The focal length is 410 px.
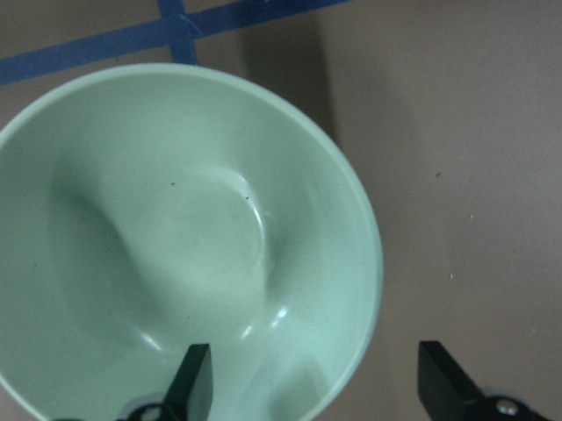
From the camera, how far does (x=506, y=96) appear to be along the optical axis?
17.5 cm

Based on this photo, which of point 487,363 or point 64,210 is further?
point 487,363

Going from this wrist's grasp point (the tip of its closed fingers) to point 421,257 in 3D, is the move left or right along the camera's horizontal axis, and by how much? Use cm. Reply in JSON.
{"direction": "right", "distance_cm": 5.2}

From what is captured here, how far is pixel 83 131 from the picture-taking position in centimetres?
13.4

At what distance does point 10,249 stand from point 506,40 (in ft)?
0.677

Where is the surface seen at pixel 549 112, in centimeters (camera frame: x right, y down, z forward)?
(11.6, -4.3, 17.6)

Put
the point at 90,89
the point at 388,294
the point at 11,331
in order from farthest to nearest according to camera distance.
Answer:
the point at 388,294 > the point at 11,331 > the point at 90,89

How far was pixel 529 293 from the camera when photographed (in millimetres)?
194

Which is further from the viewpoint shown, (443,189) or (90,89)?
(443,189)

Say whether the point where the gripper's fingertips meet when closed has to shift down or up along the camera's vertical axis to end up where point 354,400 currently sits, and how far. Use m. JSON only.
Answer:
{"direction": "down", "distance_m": 0.036}

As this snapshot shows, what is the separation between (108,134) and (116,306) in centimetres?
7.5

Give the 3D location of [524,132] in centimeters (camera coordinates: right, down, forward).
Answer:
(10.6, -3.5, 17.8)

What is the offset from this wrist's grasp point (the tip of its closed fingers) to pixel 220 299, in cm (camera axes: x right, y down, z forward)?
(-4.0, -1.9, 2.2)

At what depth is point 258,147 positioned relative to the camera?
153mm

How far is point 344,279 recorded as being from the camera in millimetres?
145

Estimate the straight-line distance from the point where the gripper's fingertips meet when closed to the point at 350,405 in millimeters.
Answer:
61

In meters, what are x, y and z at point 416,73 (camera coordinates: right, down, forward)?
(0.056, -0.058, 0.171)

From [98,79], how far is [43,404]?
0.110 m

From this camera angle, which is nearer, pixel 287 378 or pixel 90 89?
pixel 90 89

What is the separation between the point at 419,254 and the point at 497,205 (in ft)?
0.136

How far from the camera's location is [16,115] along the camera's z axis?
168mm

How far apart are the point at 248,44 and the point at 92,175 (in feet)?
0.267

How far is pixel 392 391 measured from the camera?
202mm

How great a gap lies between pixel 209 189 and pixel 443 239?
0.352 ft

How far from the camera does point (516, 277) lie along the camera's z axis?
192 millimetres

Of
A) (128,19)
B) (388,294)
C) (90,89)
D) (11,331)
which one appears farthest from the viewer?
(388,294)

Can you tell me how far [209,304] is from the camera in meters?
0.183
